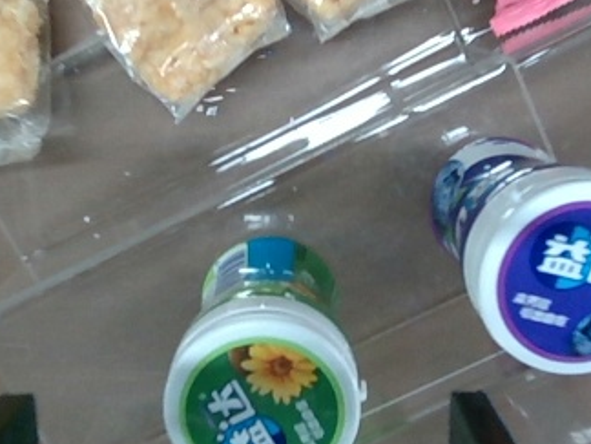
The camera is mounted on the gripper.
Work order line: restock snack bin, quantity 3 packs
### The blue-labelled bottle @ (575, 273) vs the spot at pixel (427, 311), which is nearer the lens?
The blue-labelled bottle @ (575, 273).

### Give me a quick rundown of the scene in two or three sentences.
Two white-capped plastic containers, one with a green label and one with a blue-purple label, lie on a brownish surface with clear plastic dividers. Pale, crumbly snack pieces in clear wrappers sit along the top left, and part of a pink wrapper shows at the top right. Dark gripper tips are just visible at the bottom edge.

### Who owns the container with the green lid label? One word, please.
Unknown

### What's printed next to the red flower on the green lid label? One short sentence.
The flower on the green label is yellow, not red, and there are white characters beside it.

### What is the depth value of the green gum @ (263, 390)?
~19.5 centimetres.

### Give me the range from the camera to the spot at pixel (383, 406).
~37.9 centimetres.

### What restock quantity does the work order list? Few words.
3 packs

